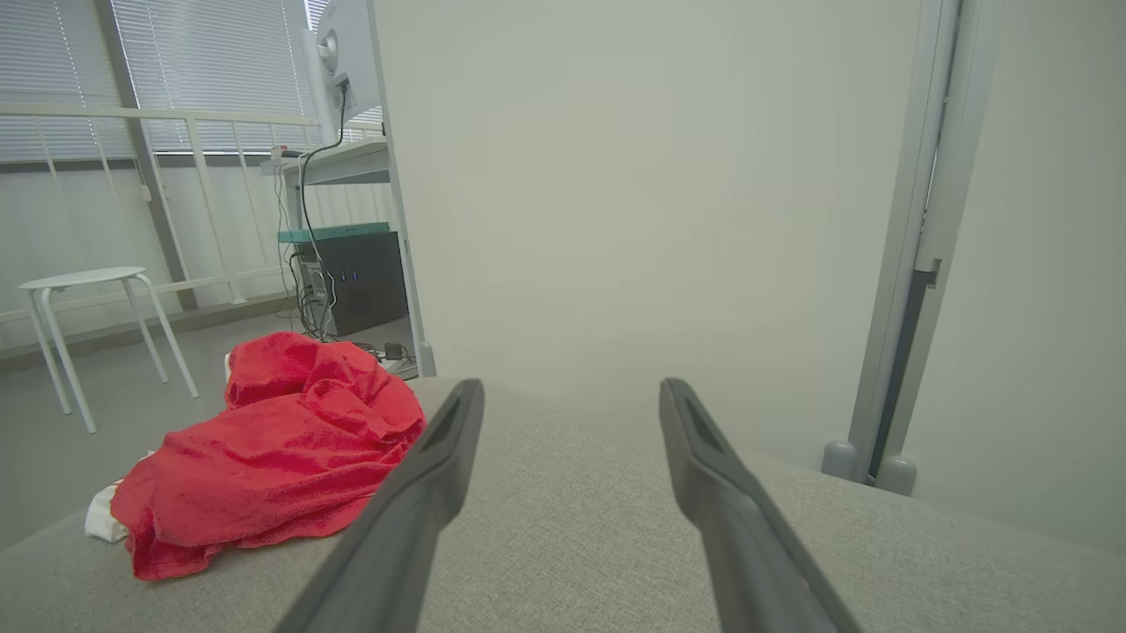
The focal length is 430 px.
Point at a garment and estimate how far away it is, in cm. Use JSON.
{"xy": [264, 477], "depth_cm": 29.2}
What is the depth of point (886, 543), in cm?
26.8
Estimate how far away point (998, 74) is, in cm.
41.2
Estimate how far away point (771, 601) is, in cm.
5.8
